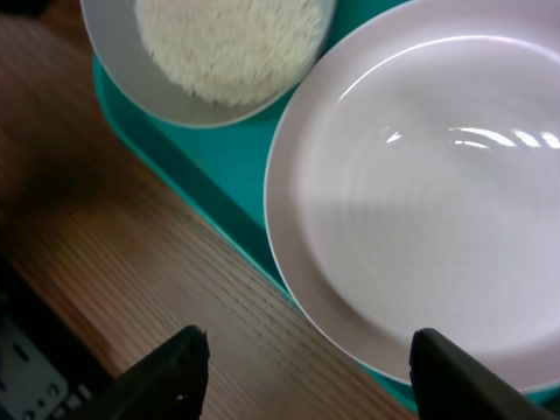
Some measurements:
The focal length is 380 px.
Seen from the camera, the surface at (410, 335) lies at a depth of 0.203 m.
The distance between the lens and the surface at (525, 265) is 0.177 m.
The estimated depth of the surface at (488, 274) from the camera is 0.184 m.
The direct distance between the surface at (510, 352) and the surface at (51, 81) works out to 0.321 m.
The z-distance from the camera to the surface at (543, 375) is 0.170 m.
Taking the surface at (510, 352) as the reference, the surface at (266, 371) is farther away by 0.065 m.
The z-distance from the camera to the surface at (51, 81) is 0.260 m.
